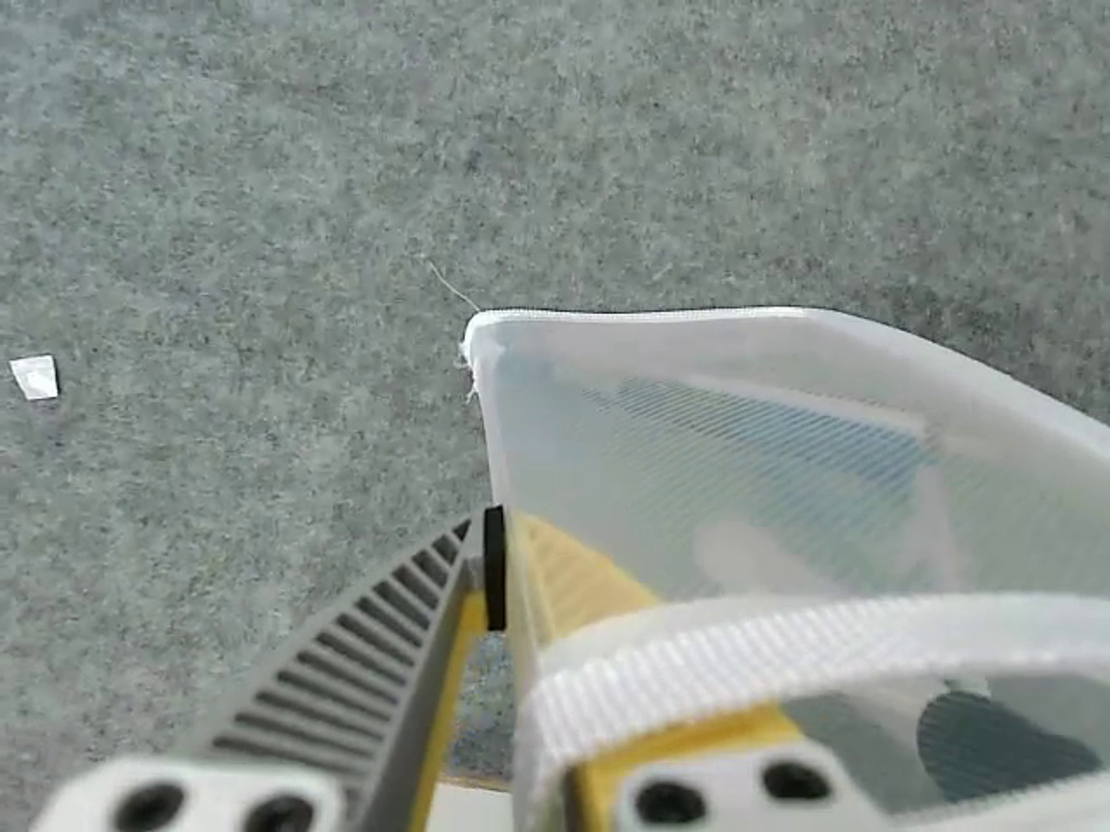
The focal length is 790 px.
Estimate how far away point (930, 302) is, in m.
0.293
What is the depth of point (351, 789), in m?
0.063
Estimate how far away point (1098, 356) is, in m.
0.297
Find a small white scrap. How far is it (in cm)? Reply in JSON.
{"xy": [37, 373], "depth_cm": 26.5}
